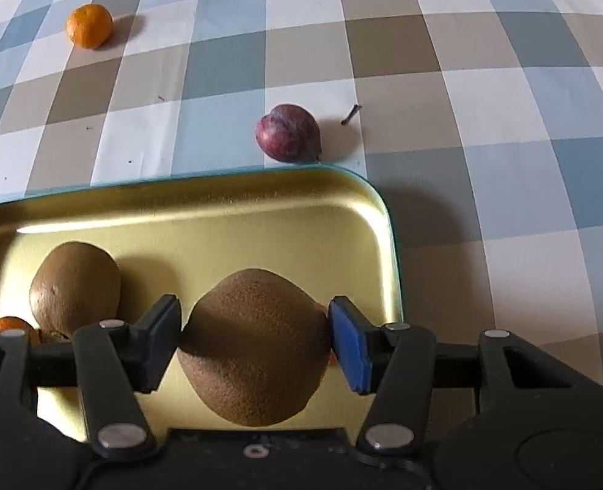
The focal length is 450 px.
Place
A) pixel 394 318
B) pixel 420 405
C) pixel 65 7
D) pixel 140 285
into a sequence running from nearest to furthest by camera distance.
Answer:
1. pixel 420 405
2. pixel 394 318
3. pixel 140 285
4. pixel 65 7

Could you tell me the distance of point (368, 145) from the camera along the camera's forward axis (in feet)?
0.927

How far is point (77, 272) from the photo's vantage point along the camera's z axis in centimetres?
22.8

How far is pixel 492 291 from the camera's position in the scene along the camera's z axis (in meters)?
0.238

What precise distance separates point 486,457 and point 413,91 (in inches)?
10.96

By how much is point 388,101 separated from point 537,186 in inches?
4.50

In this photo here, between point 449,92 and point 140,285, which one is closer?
point 140,285

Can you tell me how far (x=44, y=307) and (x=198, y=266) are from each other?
93 mm

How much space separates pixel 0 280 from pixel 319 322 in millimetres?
259

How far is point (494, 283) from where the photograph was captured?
0.239 meters

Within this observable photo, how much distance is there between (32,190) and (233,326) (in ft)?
0.871

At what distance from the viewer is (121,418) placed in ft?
0.201

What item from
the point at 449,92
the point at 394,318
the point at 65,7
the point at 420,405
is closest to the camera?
the point at 420,405

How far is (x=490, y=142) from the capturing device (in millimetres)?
272

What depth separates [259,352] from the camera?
128mm

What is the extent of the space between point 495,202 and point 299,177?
0.120m

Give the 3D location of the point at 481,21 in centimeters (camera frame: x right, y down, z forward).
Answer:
(14.7, -17.2, 31.1)

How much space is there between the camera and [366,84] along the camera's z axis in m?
0.301

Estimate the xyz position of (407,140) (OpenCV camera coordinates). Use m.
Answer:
(0.068, -0.065, 0.280)

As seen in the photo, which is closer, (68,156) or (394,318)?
(394,318)

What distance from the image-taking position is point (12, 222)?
28.3 centimetres

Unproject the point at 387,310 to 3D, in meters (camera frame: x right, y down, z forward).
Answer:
(0.046, 0.035, 0.240)

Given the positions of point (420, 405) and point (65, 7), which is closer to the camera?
point (420, 405)
